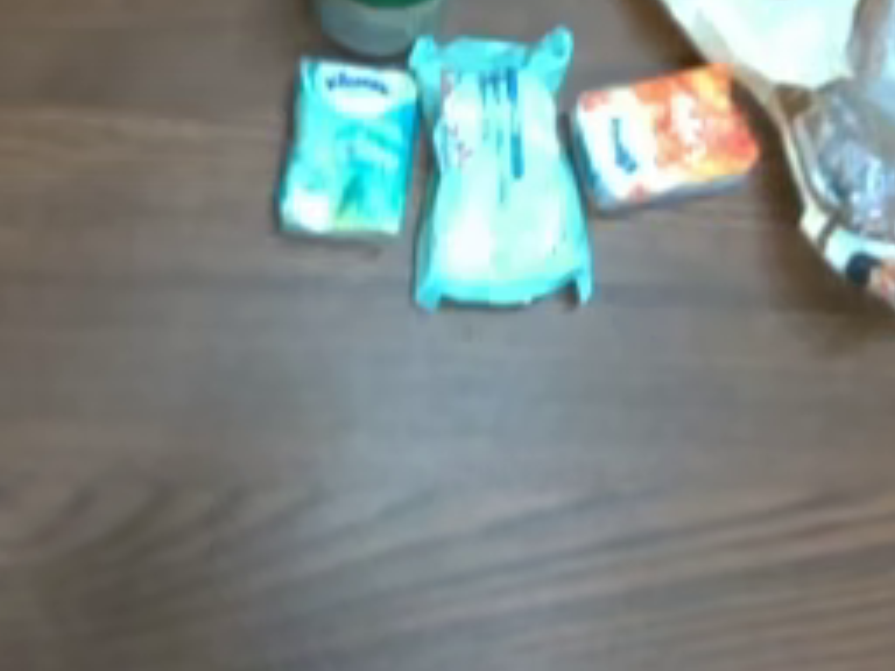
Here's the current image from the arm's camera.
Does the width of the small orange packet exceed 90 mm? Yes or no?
no
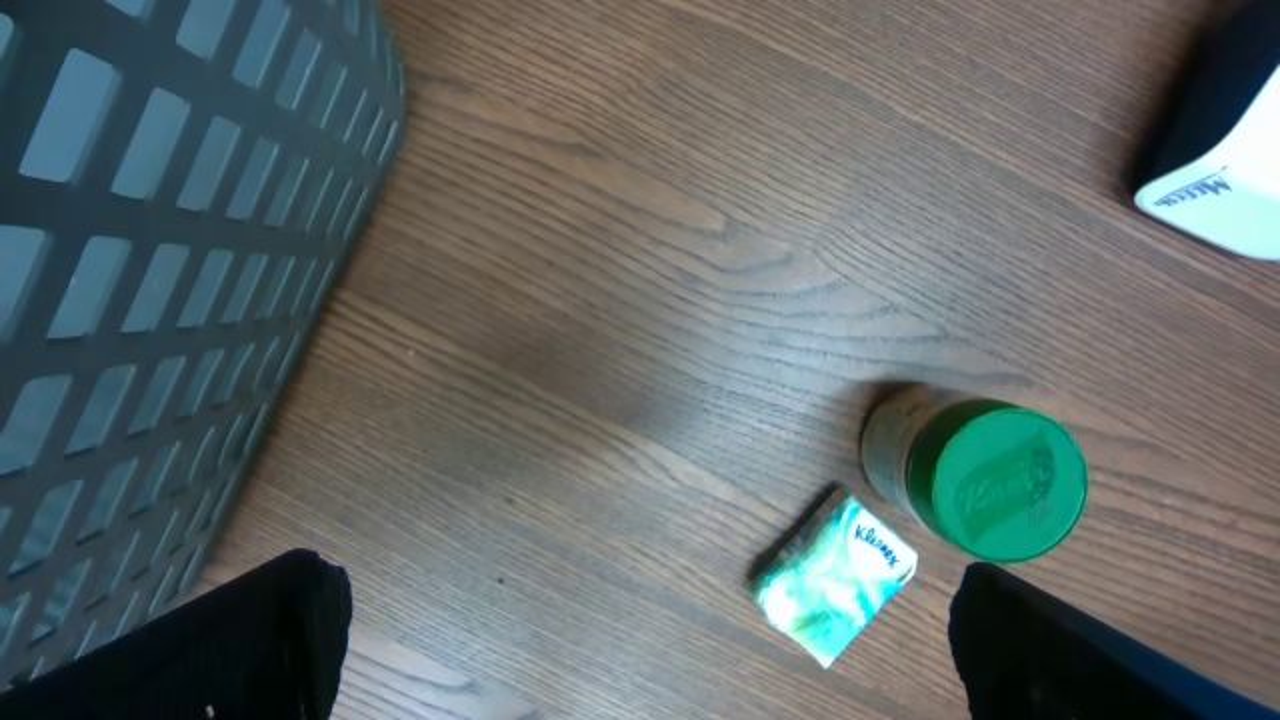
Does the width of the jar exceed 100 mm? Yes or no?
no
